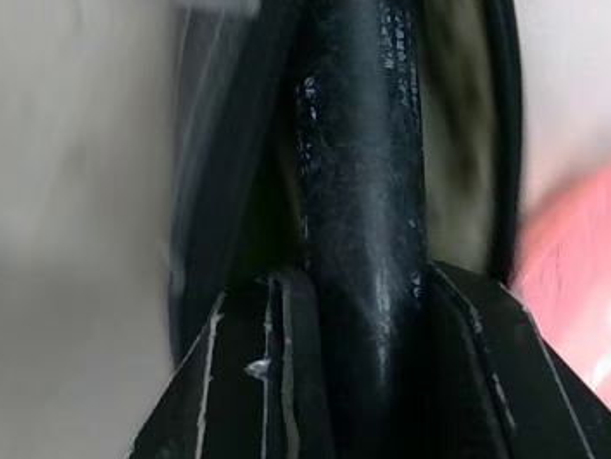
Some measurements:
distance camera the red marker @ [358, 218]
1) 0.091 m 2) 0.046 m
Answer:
1)
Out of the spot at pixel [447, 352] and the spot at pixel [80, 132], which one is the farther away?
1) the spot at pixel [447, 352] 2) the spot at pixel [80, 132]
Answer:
2)
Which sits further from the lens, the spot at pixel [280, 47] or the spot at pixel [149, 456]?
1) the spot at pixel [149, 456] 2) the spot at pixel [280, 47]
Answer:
2)
